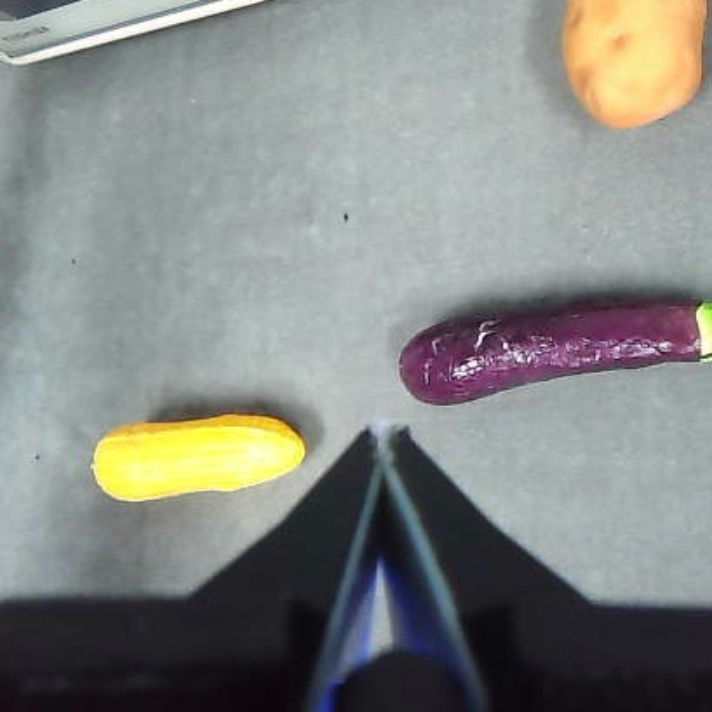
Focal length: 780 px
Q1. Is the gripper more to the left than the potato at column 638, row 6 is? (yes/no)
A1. yes

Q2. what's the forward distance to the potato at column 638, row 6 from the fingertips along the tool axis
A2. Estimated 26.0 cm.

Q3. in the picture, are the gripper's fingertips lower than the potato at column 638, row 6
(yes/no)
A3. Yes.

